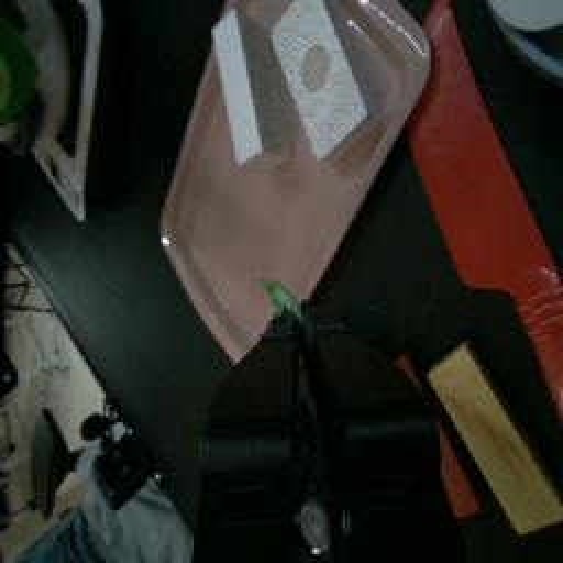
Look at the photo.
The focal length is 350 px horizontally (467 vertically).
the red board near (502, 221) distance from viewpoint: 164 millimeters.
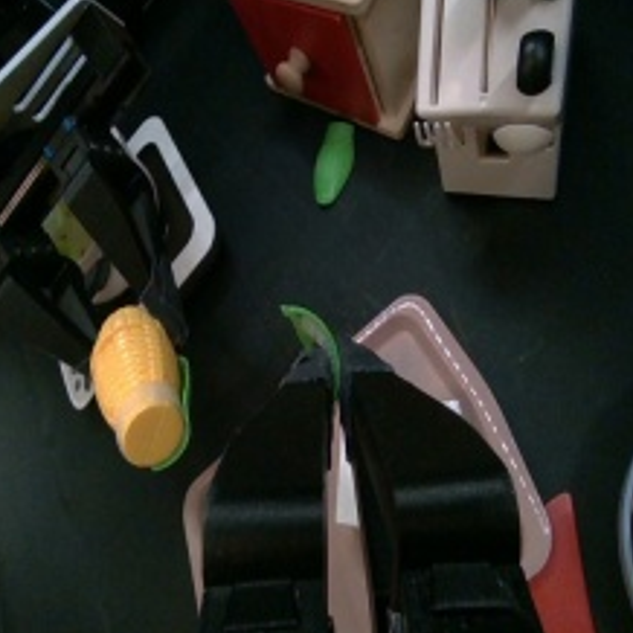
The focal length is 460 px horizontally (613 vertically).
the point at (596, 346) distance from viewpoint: 263 millimeters.
